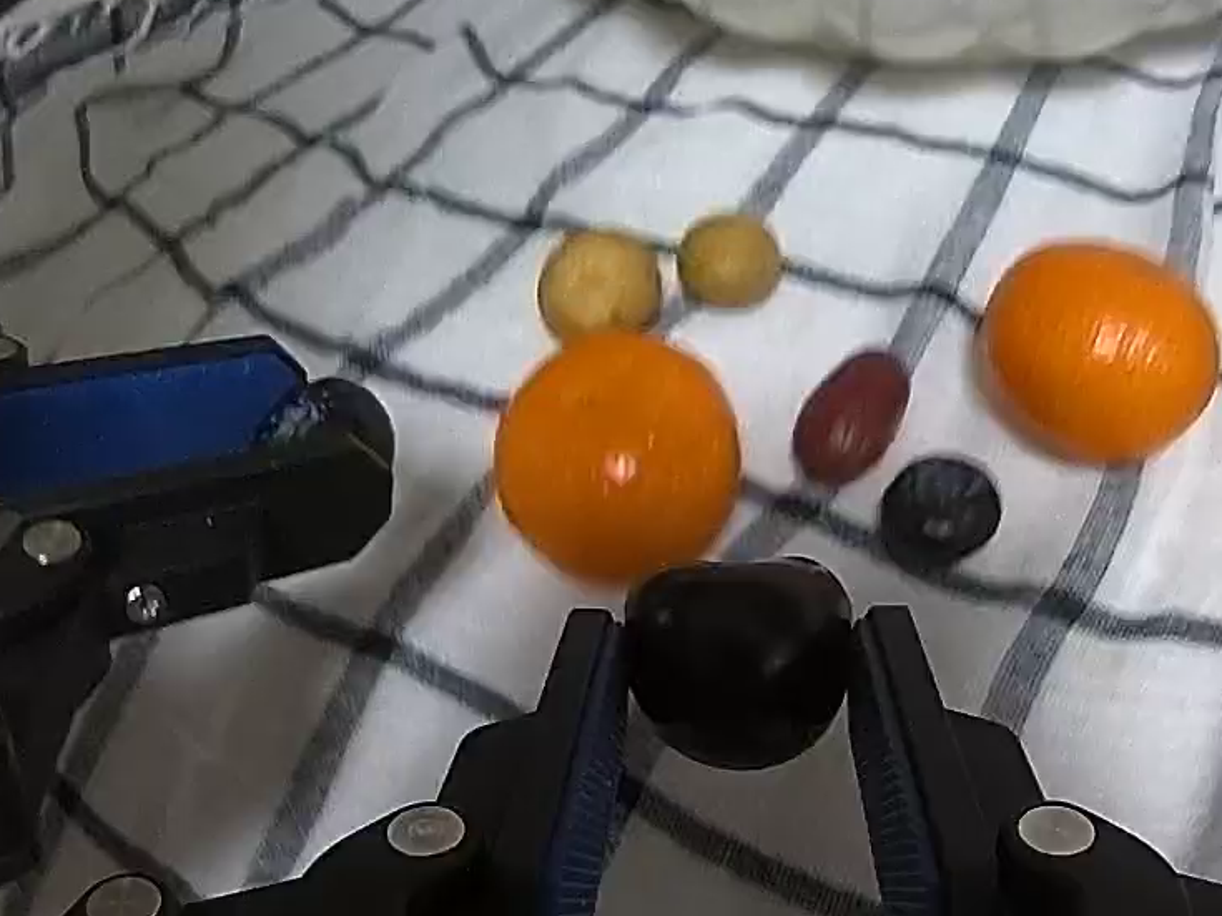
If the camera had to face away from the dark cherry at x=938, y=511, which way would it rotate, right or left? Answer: left
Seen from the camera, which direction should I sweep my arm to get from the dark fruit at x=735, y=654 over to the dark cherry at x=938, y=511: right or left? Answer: right
